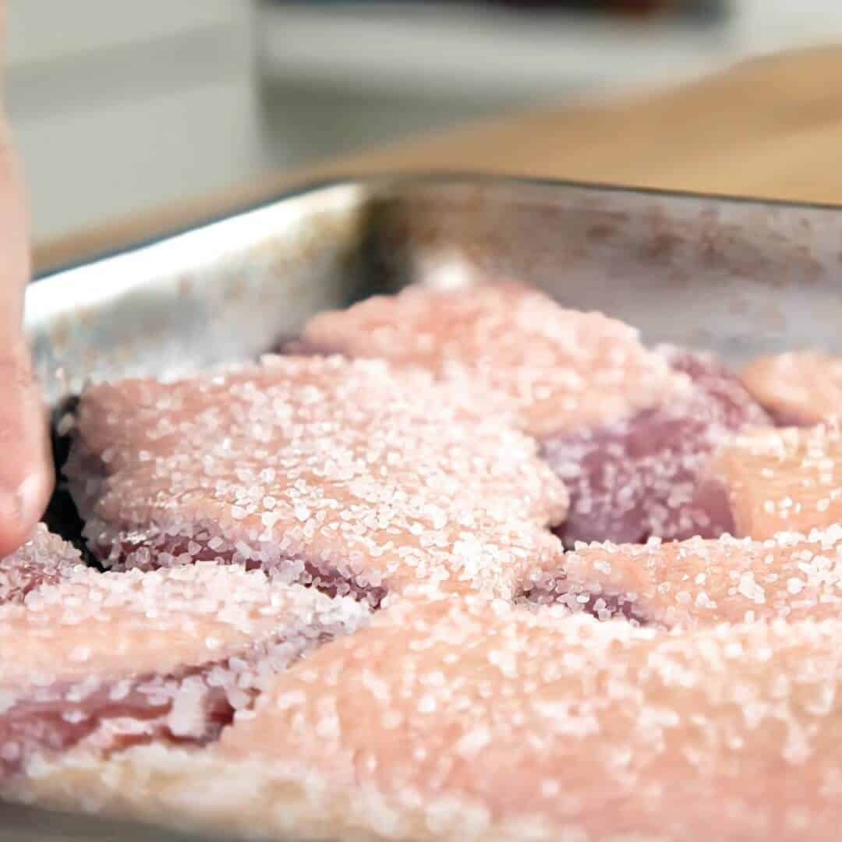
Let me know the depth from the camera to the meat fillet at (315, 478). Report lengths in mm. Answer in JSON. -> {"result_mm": 493}
